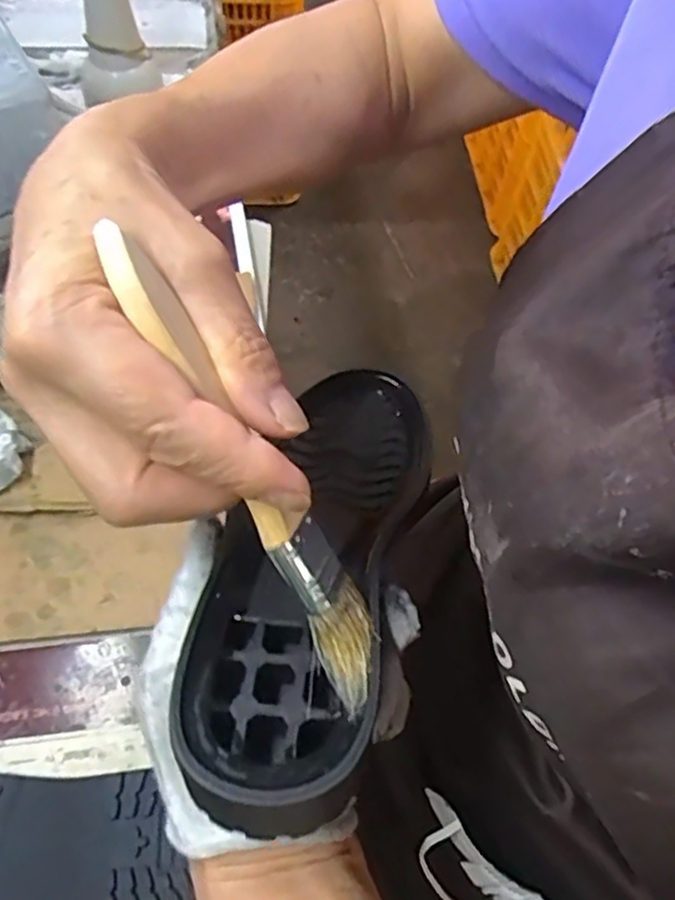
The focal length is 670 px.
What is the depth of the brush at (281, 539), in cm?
18.7
